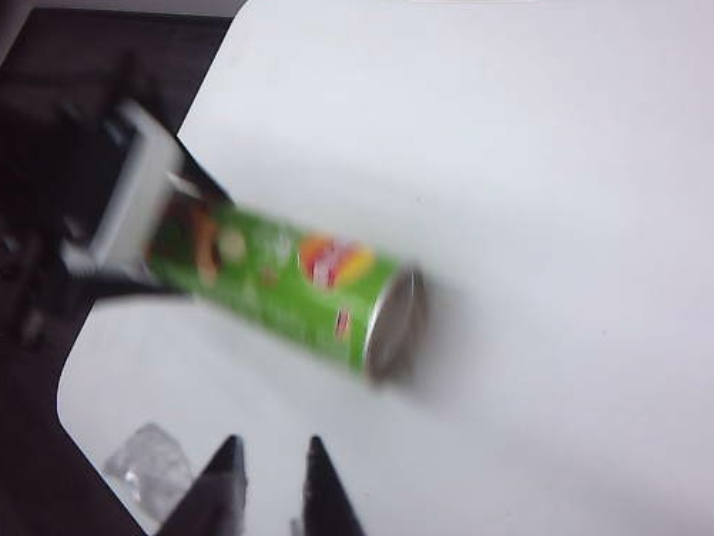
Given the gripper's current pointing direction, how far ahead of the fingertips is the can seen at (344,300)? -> about 0.180 m
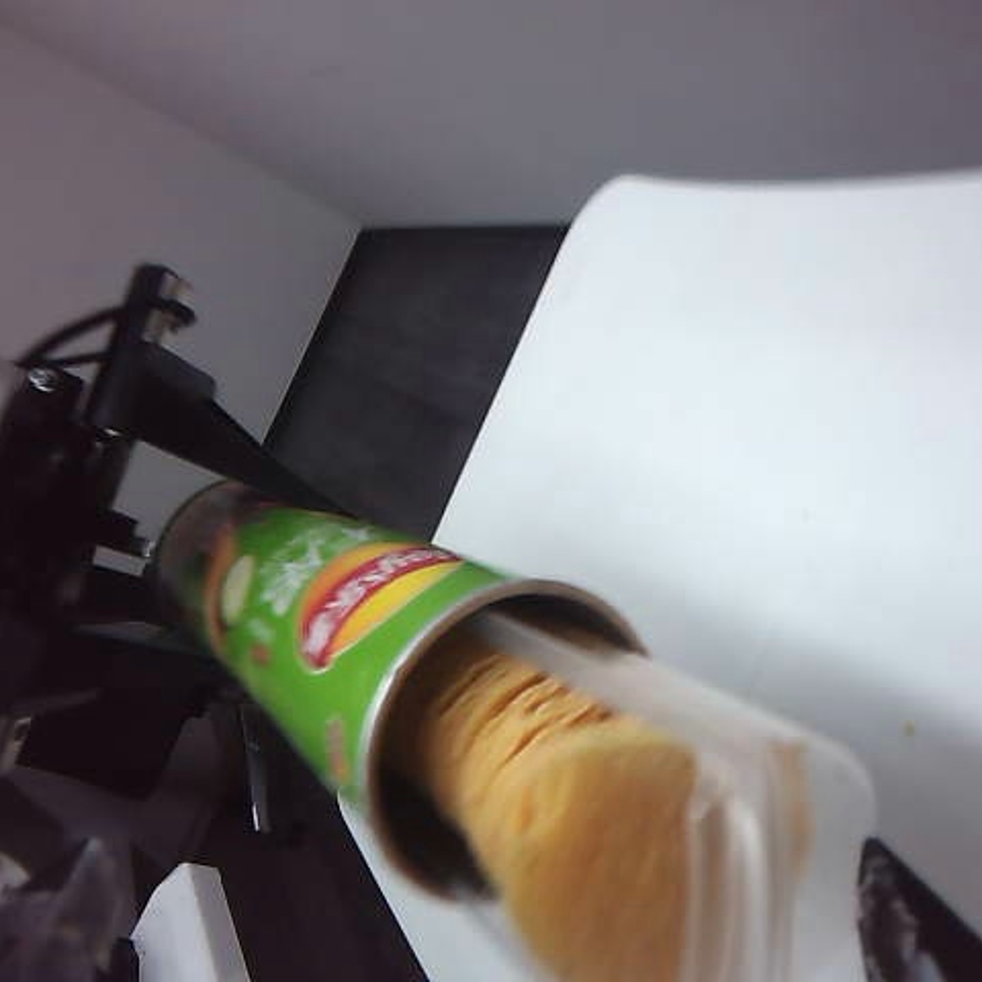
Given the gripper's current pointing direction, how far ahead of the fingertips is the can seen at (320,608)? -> about 0.102 m
